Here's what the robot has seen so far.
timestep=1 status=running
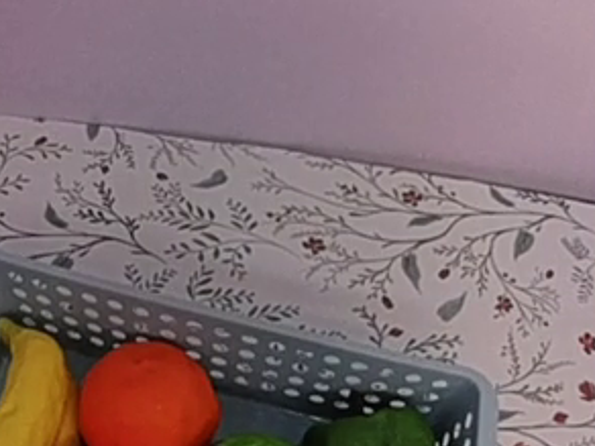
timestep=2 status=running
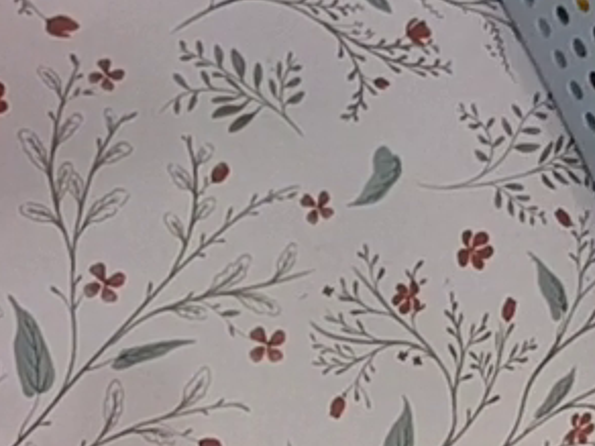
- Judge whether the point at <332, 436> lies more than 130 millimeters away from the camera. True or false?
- True.
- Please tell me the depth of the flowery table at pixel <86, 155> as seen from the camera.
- About 240 millimeters.
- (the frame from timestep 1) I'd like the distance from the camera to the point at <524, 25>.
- About 444 millimeters.
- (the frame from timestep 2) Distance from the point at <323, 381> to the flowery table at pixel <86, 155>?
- About 119 millimeters.
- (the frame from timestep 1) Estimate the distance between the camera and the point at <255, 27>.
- About 461 millimeters.
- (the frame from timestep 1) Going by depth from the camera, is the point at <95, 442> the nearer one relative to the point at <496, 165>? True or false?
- True.
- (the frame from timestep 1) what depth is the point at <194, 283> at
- About 459 millimeters.
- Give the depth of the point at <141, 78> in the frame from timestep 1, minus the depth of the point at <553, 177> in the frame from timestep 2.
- 209 millimeters.
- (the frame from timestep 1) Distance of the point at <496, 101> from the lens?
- About 499 millimeters.
